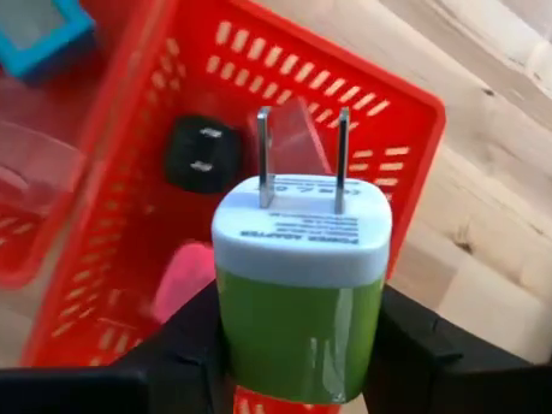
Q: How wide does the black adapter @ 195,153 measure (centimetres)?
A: Probably around 3.1 centimetres.
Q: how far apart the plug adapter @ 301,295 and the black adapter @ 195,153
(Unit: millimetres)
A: About 104 millimetres apart.
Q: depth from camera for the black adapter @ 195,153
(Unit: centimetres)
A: Roughly 15.6 centimetres from the viewpoint.
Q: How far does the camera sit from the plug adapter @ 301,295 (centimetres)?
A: I'd estimate 6.5 centimetres.
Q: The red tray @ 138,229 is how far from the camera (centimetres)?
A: Close to 18.1 centimetres.
